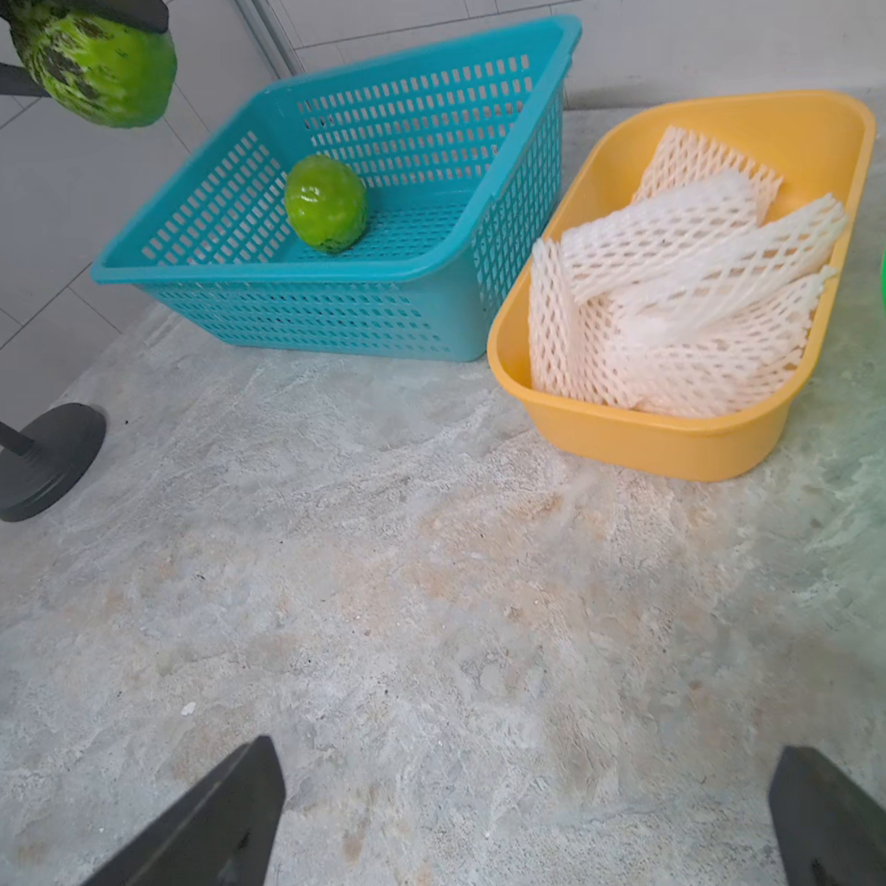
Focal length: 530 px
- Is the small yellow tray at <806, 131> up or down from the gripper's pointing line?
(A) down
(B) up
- B
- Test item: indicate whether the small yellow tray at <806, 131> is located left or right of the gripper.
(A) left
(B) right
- B
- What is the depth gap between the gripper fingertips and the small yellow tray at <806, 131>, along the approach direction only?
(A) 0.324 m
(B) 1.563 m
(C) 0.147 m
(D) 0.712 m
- A
